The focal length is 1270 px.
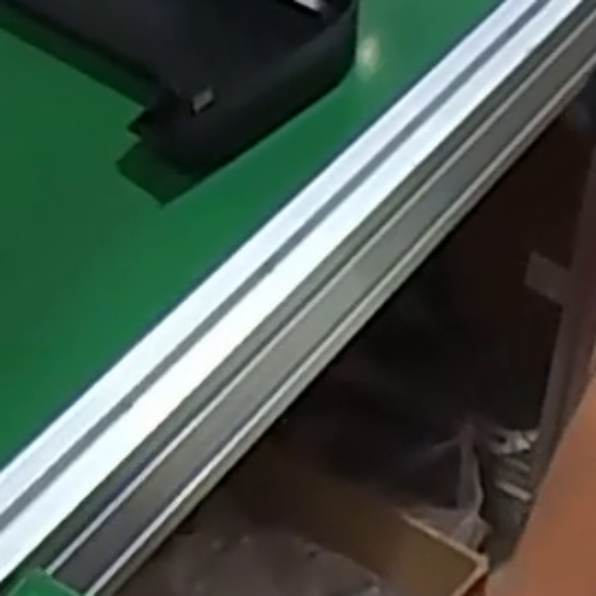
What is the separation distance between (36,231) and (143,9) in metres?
0.18

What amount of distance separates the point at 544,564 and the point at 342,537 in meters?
0.87

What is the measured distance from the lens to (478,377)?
151.0 cm

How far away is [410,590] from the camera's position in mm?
1200

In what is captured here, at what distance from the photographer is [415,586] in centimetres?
119.9

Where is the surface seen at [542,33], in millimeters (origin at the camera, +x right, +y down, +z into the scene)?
(149, -162, 792)

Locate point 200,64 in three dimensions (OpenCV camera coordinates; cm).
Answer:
(-5.7, -13.6, 74.1)

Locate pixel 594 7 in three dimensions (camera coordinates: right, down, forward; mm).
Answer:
(190, -186, 830)

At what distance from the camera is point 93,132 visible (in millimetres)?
716

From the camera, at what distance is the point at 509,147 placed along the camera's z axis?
79.3 cm

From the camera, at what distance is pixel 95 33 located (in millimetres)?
781

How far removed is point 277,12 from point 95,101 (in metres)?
0.14

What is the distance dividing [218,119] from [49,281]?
0.440 feet

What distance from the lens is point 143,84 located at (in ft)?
2.40

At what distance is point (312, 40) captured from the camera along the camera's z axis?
737 millimetres

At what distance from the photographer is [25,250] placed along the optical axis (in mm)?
721

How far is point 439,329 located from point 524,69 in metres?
0.74
